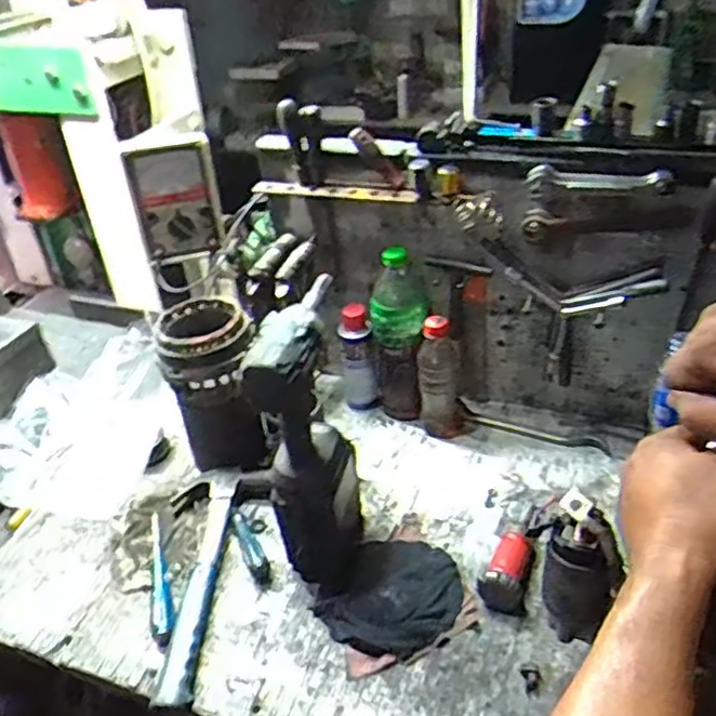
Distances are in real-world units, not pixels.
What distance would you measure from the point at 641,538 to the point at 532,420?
60.9cm

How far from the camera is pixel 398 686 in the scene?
2.395ft

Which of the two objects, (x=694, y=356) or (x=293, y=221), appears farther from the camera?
(x=293, y=221)

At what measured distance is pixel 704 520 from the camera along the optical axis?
43.4 centimetres

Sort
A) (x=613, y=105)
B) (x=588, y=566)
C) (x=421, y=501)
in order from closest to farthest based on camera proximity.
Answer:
(x=588, y=566) < (x=613, y=105) < (x=421, y=501)

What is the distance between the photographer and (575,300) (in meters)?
0.895

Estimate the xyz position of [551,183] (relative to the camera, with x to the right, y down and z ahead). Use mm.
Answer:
(229, -207, 833)

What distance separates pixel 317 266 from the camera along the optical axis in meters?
1.056

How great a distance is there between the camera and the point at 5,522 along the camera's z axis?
1011mm

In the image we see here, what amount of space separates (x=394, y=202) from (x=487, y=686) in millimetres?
584

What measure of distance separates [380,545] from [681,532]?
0.495 metres

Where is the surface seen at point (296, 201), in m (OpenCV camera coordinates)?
(-0.087, -0.222, 0.998)

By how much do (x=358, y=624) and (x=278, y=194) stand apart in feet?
1.929

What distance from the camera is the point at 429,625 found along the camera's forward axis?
779 millimetres

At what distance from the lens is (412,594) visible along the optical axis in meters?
0.805

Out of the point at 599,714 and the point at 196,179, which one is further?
the point at 196,179

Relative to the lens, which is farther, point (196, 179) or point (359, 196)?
point (196, 179)

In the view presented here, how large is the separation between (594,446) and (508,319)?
219 mm

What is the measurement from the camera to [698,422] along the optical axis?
45.9 cm

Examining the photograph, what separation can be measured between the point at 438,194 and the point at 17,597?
0.731 metres

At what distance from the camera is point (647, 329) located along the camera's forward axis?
0.935 meters

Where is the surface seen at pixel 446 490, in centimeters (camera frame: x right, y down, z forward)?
(12.0, 18.0, 95.3)

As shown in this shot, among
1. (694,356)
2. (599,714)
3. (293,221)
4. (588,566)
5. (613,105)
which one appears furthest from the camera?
(293,221)
